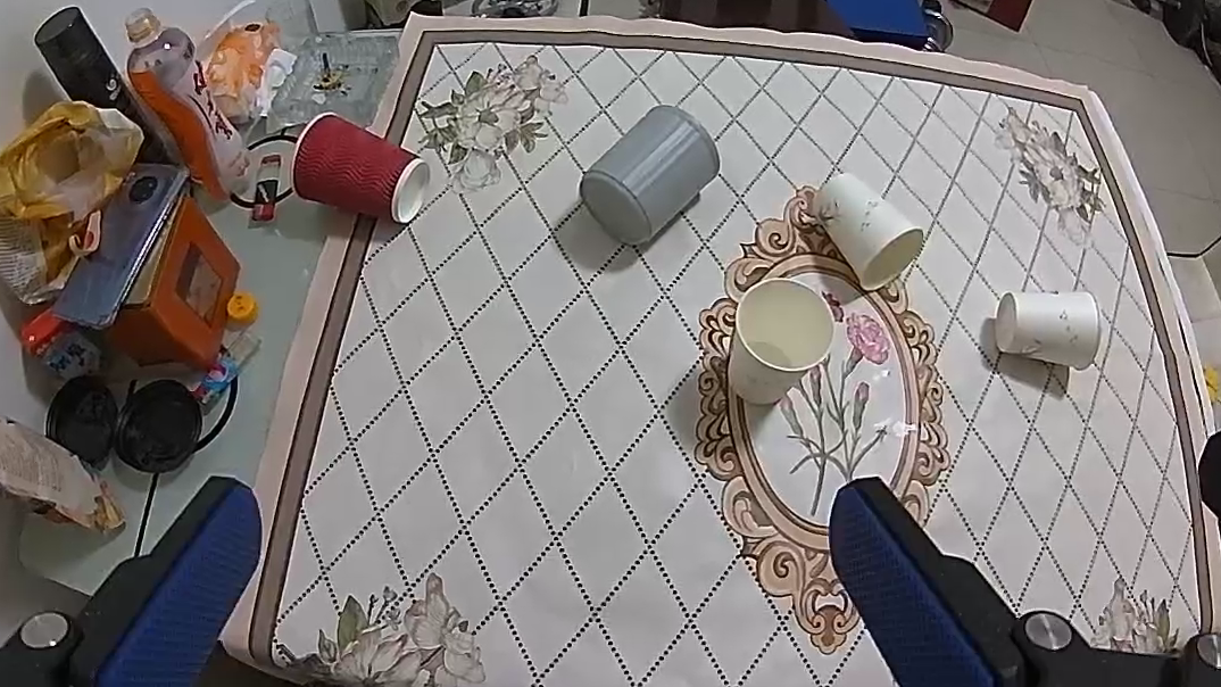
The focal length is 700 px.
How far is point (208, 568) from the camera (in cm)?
9.2
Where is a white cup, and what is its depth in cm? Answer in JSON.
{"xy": [785, 320], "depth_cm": 48.6}
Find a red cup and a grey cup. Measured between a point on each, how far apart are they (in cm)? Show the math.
Red cup: at (355, 171), depth: about 59.9 cm
Grey cup: at (664, 160), depth: about 57.1 cm
Offset across the image: about 26.7 cm
Depth offset = 59.9 - 57.1 = 2.8 cm
Straight-line distance = sqrt(offset across the image^2 + depth offset^2) = sqrt(26.7^2 + 2.8^2) = 26.8 cm
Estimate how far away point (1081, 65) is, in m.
1.778
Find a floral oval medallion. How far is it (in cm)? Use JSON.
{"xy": [866, 407], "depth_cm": 51.6}
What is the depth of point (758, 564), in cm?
46.1
